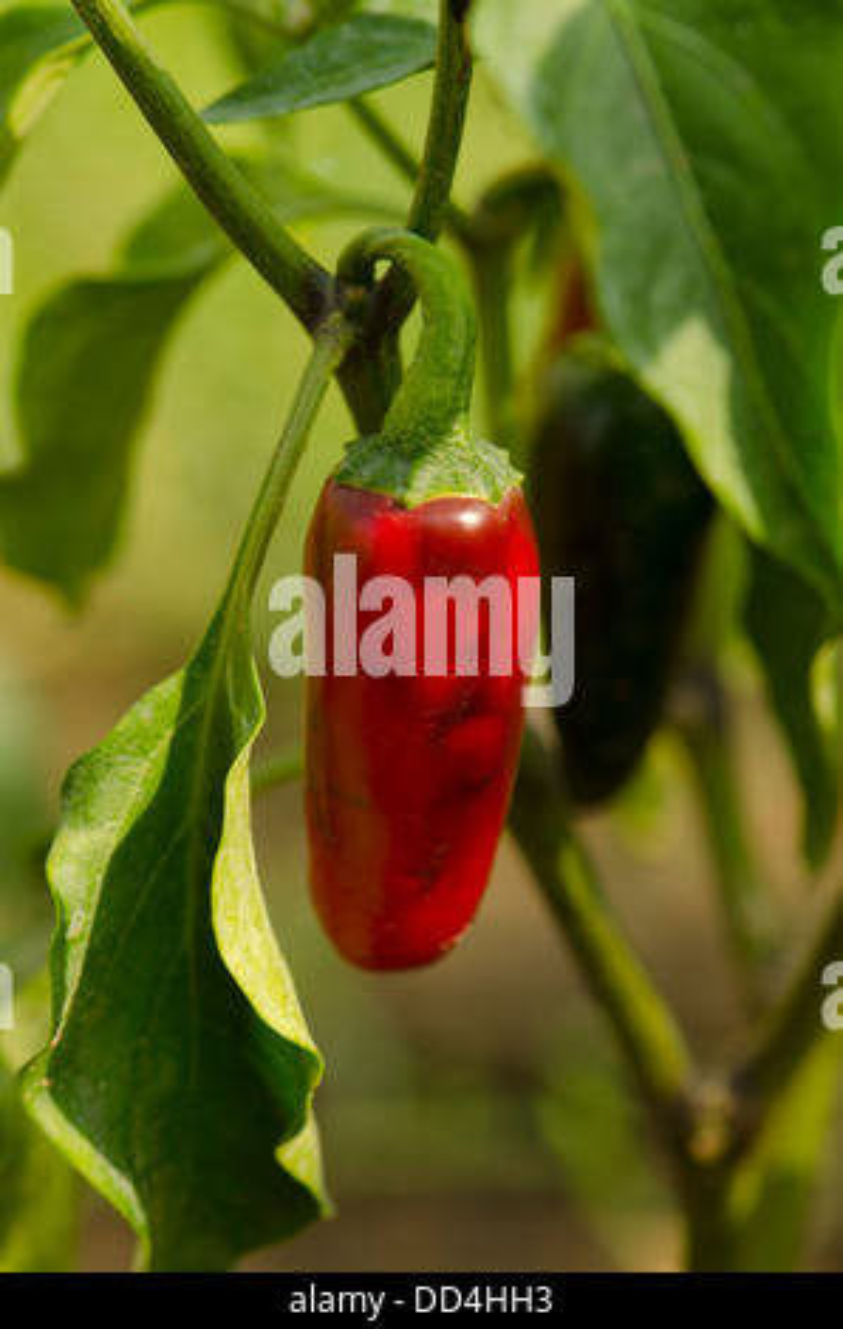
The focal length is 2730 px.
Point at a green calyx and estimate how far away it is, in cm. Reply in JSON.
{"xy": [425, 388], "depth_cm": 31.3}
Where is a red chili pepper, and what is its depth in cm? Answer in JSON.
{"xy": [442, 708], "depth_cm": 31.6}
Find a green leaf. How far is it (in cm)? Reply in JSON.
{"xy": [182, 948], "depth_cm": 32.5}
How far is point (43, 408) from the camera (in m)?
0.43
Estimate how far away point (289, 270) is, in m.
0.31
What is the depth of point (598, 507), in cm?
43.2
